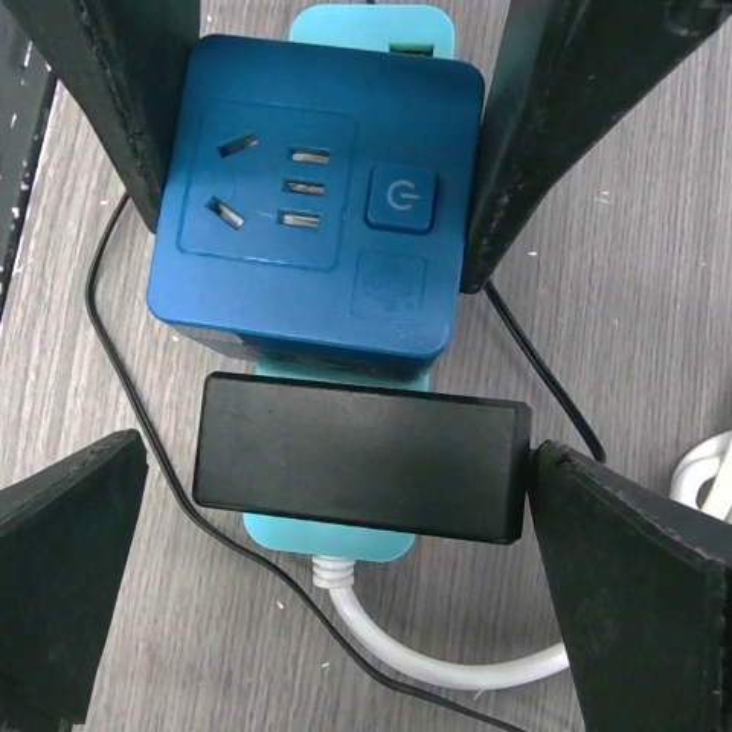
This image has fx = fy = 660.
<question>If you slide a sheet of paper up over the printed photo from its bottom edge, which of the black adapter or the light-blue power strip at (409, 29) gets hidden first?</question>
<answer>The black adapter</answer>
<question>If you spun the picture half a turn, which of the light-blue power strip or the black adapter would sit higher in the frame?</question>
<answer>The black adapter</answer>
